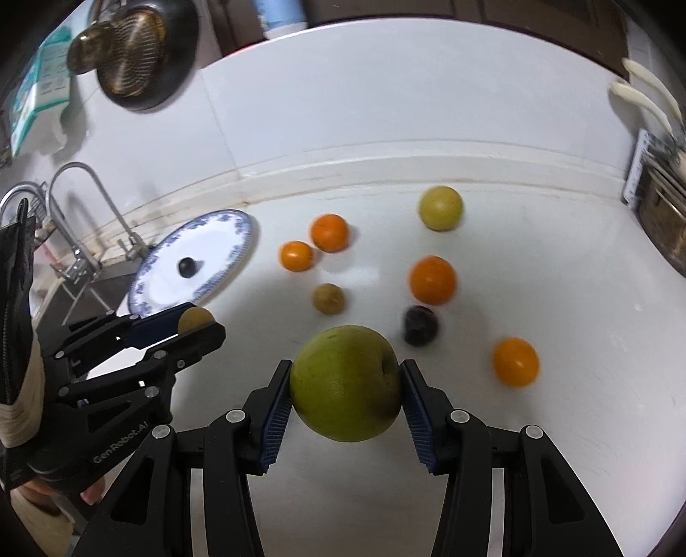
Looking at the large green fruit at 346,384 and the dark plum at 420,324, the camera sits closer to the large green fruit.
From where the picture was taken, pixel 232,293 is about 266 millimetres away.
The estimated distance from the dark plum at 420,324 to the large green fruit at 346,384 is 105 millimetres.
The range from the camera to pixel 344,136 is 321 millimetres.
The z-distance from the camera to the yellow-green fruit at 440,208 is 246 millimetres.
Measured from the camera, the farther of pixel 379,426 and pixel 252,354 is pixel 252,354.
